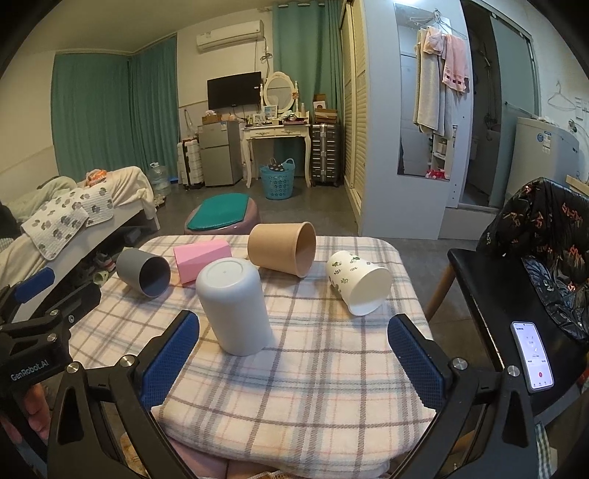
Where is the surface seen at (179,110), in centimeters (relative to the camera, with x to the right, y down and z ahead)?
(-162.9, -195.4, 249.4)

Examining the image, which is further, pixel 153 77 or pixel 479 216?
pixel 153 77

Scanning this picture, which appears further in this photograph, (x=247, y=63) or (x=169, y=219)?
(x=247, y=63)

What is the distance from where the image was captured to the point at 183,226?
1.76 m

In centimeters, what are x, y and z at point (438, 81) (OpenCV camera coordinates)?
(81.0, -93.5, 81.7)

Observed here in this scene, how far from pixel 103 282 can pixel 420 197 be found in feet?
6.94

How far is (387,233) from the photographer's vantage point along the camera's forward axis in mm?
1447

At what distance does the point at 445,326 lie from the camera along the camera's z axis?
802 mm

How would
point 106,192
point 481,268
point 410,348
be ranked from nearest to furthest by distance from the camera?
point 410,348 < point 481,268 < point 106,192

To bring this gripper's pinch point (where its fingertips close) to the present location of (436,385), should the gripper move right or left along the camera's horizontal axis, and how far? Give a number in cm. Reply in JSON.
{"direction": "right", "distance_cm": 4.8}

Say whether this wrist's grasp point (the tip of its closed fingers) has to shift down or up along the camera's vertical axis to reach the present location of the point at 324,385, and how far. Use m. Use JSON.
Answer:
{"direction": "down", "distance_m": 0.108}

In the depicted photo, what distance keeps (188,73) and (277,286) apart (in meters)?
3.38

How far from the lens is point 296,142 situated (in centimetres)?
244.0

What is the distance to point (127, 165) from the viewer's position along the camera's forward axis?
105.47 inches

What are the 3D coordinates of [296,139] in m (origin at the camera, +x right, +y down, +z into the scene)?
(0.024, -1.247, 2.419)

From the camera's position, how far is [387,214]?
1.38 meters

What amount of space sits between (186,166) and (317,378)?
2974 millimetres

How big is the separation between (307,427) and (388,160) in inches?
52.99

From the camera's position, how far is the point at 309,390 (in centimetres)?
20.3

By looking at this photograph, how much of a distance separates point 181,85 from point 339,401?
3608 mm

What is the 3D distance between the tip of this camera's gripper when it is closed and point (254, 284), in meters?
0.10

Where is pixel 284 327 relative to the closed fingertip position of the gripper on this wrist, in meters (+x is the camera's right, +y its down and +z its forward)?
(-0.014, 0.066, 0.149)

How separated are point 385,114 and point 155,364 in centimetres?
138.7

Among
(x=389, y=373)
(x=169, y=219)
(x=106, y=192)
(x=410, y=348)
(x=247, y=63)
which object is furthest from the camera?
(x=247, y=63)

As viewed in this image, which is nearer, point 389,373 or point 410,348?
point 410,348

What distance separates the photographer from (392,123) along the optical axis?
42.09 inches

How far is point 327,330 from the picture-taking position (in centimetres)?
26.7
